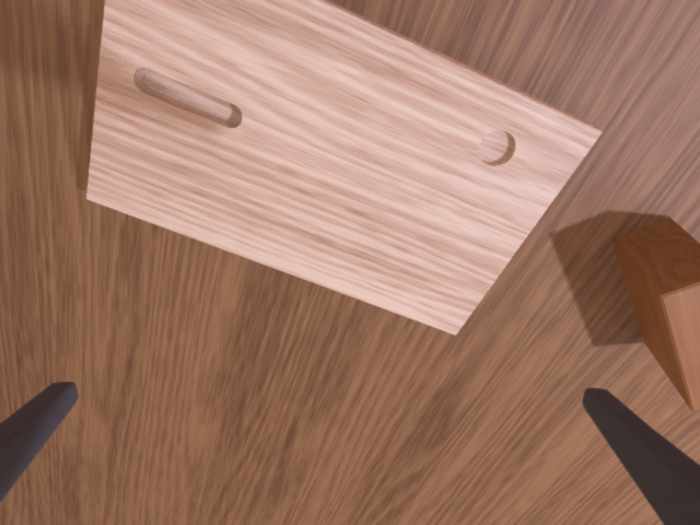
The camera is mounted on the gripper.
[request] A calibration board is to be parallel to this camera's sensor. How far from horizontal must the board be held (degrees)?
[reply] 33°
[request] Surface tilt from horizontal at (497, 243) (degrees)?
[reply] 0°
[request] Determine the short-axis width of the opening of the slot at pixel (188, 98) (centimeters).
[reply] 1.0 cm
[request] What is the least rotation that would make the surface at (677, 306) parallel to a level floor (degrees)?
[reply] 0°
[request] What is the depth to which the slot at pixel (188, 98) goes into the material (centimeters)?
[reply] 0.7 cm
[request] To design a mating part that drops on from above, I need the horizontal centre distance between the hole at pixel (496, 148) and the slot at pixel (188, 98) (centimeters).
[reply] 12.0 cm
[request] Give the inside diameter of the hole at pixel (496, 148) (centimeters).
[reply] 1.4 cm
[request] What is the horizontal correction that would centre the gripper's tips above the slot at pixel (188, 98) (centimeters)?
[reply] 7.1 cm
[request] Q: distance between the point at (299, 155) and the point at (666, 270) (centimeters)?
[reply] 15.1 cm
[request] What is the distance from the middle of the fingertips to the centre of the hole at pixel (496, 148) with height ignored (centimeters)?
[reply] 5.2 cm
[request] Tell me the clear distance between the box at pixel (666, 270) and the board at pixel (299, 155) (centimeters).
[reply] 4.0 cm
